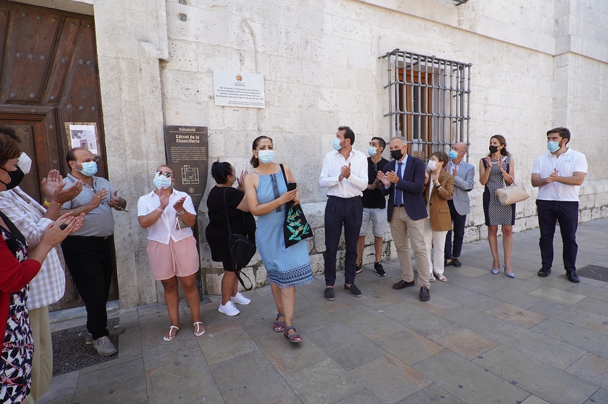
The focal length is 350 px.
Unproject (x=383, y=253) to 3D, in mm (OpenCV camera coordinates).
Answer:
(1255, 805, 5428)

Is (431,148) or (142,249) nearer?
(142,249)

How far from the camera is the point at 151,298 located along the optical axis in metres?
3.96

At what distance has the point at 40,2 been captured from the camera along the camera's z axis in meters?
3.46

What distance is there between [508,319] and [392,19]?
4599 millimetres

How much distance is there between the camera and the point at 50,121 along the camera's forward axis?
367 cm

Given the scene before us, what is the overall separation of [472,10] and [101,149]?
21.4 ft

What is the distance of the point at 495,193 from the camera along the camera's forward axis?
4.56 m

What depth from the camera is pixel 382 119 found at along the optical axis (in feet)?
17.9

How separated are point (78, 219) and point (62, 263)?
87 cm

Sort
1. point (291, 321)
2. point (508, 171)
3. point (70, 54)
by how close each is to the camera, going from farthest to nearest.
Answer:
point (508, 171), point (70, 54), point (291, 321)

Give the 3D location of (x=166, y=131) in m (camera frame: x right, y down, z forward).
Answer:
(-1.49, -0.77, 3.84)

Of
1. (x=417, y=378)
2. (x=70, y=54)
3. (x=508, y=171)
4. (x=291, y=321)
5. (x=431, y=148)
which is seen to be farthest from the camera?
(x=431, y=148)

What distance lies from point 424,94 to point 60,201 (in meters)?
5.70

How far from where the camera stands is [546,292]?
3.93m

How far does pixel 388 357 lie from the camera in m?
2.72

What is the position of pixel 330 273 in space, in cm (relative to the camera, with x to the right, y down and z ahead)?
(31, 83, 404)

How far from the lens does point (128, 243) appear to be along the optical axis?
3842mm

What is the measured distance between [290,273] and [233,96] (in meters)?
2.38

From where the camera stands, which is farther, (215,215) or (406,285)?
(406,285)

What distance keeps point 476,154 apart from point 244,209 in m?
5.17

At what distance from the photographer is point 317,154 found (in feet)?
16.1

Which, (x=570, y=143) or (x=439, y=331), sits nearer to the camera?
(x=439, y=331)
